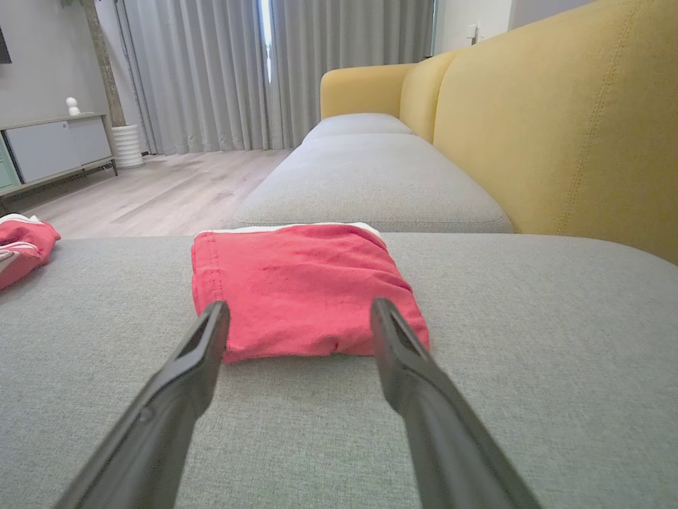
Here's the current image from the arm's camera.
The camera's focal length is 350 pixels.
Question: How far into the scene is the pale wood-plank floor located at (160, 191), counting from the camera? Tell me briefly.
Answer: Approximately 2.27 m.

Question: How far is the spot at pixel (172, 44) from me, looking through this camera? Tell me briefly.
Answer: 3.35 m, roughly.

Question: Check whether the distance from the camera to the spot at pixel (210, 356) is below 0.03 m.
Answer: no

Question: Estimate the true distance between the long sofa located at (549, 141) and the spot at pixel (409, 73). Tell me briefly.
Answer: It comes to 2.03 m.

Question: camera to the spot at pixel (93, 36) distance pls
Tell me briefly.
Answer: Looks like 2.75 m.

